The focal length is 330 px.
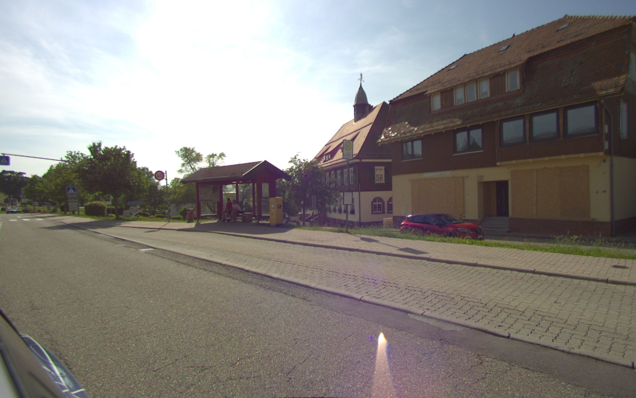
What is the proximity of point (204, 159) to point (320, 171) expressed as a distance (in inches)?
1925

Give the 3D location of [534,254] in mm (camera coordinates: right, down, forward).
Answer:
(4861, 1215, 7243)

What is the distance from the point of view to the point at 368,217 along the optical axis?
3888 cm

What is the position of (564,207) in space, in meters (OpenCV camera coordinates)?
(13.39, 0.50, 17.61)

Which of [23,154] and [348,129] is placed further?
[348,129]

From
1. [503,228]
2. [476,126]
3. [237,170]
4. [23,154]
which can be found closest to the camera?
[237,170]

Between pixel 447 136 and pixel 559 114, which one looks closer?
pixel 559 114

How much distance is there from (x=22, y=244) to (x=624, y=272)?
1678 centimetres

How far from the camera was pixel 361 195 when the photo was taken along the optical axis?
38707mm

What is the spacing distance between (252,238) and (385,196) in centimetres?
2956

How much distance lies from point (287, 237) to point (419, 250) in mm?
4926

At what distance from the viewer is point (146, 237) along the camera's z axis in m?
13.4

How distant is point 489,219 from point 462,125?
6191 mm

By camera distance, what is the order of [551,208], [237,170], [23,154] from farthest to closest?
[23,154], [551,208], [237,170]

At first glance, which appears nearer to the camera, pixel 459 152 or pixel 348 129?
pixel 459 152

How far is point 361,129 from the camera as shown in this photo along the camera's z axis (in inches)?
1824

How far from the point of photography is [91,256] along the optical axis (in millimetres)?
9119

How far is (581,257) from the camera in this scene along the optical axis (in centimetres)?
682

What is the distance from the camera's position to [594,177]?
1656 cm

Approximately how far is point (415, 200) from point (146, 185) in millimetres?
22402

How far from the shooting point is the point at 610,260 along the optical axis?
6.47 m

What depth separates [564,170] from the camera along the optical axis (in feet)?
57.7

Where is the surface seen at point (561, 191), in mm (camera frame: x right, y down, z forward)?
(13314, -320, 17721)
